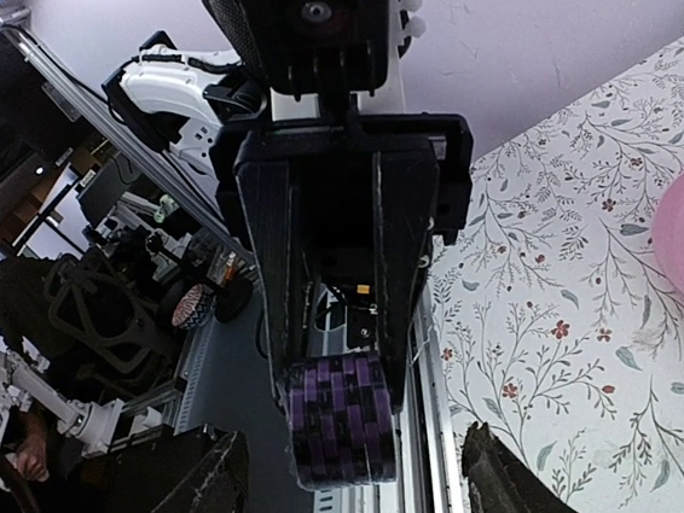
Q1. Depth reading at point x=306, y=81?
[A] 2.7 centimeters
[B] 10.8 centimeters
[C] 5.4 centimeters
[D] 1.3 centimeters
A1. B

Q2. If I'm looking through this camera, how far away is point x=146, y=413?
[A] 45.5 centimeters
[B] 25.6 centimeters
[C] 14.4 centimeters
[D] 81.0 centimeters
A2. D

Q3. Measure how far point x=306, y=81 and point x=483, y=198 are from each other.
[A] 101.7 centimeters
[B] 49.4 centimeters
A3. B

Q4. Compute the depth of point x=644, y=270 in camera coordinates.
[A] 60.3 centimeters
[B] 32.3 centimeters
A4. B

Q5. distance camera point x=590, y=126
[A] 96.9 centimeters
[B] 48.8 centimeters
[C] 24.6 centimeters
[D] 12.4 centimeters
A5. B

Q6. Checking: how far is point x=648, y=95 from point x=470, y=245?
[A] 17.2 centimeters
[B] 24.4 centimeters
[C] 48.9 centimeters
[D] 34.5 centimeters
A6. D

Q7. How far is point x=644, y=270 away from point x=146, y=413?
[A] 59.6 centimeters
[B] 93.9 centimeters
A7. B

